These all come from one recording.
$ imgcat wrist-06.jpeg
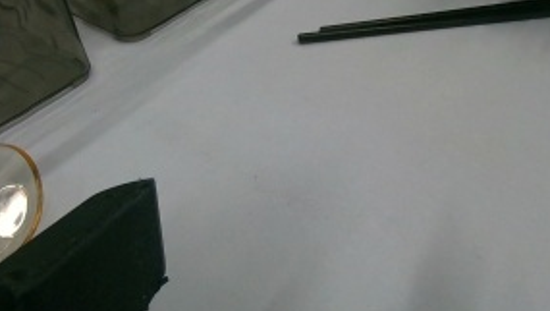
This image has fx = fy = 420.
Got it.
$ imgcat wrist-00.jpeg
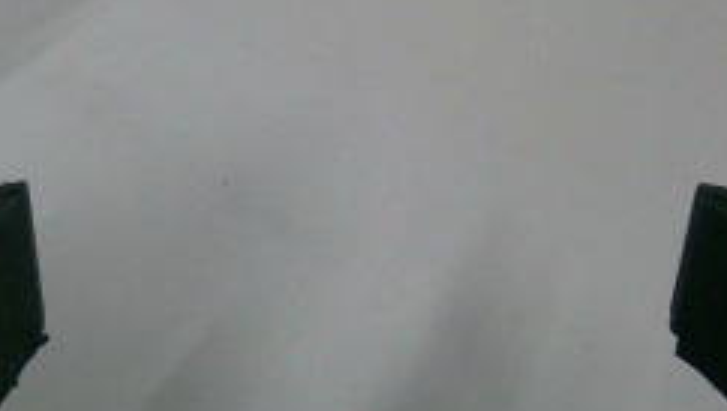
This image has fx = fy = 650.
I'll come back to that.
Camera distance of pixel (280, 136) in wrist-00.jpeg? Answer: About 0.167 metres from the camera.
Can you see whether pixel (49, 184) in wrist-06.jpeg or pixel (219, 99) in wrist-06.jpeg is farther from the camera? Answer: It's pixel (219, 99) in wrist-06.jpeg.
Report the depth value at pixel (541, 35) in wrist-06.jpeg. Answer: It's about 0.245 metres away.
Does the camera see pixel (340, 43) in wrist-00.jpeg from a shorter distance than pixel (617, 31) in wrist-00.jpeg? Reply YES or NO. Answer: YES.
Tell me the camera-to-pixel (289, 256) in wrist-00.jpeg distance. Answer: 0.148 metres or so.
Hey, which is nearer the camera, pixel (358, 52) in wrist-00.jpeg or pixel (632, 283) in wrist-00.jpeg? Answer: Pixel (632, 283) in wrist-00.jpeg, it seems.
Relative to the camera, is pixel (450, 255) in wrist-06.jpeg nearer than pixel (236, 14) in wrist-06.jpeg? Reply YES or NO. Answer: YES.
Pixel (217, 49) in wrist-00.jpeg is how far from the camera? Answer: Roughly 0.179 metres.
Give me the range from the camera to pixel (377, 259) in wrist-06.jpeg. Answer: Depth: 0.145 metres.
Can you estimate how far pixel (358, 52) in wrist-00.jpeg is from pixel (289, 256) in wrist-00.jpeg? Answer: Estimated: 0.073 metres.
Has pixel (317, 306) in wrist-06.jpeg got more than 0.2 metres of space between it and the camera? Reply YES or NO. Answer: NO.
